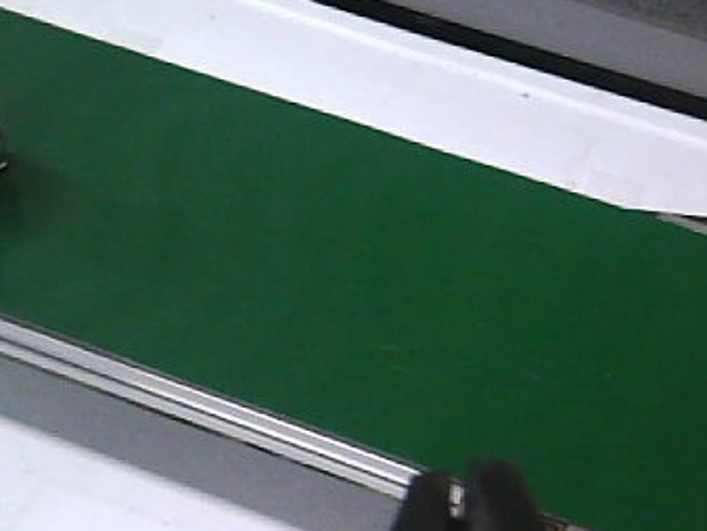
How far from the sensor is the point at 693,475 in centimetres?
33.5

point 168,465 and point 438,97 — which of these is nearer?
point 168,465

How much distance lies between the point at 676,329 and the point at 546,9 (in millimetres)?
253

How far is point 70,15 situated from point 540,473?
405 mm

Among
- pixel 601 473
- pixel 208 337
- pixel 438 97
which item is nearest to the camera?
pixel 601 473

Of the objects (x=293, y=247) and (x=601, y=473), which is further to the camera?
(x=293, y=247)

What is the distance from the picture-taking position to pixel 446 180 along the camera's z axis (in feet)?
1.390

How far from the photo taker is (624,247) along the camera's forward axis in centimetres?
40.2

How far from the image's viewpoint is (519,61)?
0.608m

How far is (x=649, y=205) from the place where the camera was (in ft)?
1.695

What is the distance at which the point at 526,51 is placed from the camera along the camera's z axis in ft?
1.959

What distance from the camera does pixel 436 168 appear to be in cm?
42.9

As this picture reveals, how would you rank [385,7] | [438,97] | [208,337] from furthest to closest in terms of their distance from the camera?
[385,7] → [438,97] → [208,337]

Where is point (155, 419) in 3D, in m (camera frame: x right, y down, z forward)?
(-0.079, 0.062, 0.427)

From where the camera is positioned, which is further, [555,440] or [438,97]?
[438,97]

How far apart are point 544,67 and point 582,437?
31.5cm

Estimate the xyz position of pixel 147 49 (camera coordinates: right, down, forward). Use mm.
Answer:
(-113, -120, 586)

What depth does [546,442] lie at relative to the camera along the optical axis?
1.124ft

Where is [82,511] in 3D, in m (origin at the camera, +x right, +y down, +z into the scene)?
(-0.100, 0.092, 0.399)

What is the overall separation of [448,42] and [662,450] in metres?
0.331

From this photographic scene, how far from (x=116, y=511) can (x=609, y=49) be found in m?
0.358

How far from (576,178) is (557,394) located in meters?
0.200

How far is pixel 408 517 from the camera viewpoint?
9.9cm
